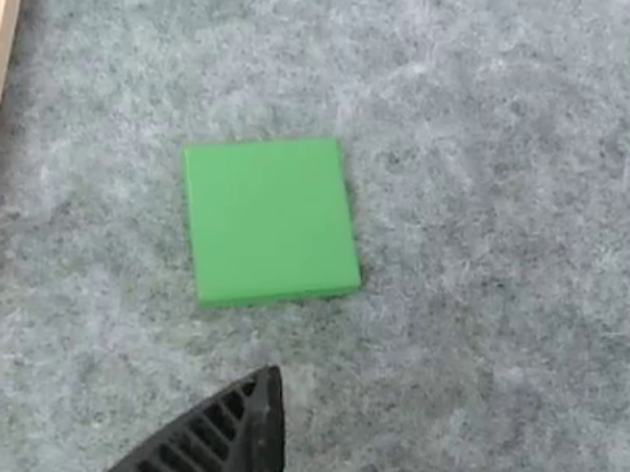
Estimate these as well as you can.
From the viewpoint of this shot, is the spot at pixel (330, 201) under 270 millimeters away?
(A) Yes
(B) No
A
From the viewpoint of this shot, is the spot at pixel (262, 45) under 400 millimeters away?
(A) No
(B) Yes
B
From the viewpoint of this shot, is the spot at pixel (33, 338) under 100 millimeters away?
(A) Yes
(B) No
B
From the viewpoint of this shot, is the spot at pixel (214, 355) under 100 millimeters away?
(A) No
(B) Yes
A
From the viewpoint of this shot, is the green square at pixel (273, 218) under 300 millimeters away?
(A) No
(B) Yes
B
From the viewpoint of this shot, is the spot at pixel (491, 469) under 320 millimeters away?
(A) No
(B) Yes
B
